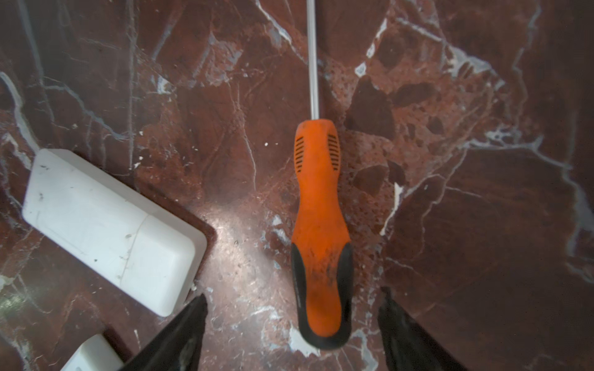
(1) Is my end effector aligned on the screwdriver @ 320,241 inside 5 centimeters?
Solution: yes
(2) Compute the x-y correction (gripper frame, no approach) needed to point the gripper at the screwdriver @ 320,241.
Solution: right 0.015 meters, then up 0.024 meters
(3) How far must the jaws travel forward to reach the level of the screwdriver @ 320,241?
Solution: 0.012 meters
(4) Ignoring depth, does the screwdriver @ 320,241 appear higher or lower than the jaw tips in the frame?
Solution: higher
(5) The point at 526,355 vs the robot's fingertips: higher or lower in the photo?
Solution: lower
